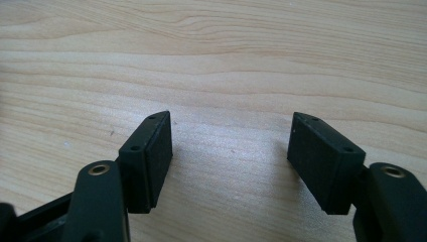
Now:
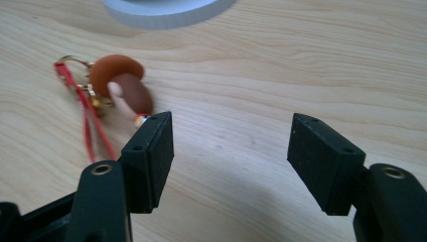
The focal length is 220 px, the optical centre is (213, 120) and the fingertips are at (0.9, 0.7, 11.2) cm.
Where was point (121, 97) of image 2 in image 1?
out of view
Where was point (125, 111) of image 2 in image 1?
out of view
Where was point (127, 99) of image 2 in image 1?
out of view
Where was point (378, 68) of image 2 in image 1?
[272, 29]
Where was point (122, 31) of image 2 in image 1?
out of view
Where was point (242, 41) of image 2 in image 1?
[119, 10]
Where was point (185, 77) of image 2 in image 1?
[38, 57]
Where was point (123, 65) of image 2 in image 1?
out of view
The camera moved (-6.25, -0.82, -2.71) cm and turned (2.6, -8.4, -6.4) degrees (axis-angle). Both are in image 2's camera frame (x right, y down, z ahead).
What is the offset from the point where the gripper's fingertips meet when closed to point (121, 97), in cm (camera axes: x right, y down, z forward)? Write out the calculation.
In image 1: out of view, so can't triangulate
Estimated depth ~ 14.3 cm
Right of the camera = (x - centre x) * depth / focal length = (121 - 213) * 14.3 / 220 = -6.0 cm
Down from the camera = (y - centre y) * depth / focal length = (97 - 120) * 14.3 / 220 = -1.5 cm
Offset = (right, down, depth) - fingertips = (-6.0, -1.5, 14.3) - (0.9, 0.7, 11.2) = (-6.9, -2.2, 3.1) cm
Is that point where the fingertips would close? no
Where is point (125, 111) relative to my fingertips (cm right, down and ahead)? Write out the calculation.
In image 1: out of view, so can't triangulate
Estimated depth ~ 14.4 cm
Right of the camera = (x - centre x) * depth / focal length = (125 - 213) * 14.4 / 220 = -5.8 cm
Down from the camera = (y - centre y) * depth / focal length = (111 - 120) * 14.4 / 220 = -0.6 cm
Offset = (right, down, depth) - fingertips = (-5.8, -0.6, 14.4) - (0.9, 0.7, 11.2) = (-6.7, -1.3, 3.2) cm
Is that point where the fingertips would close? no
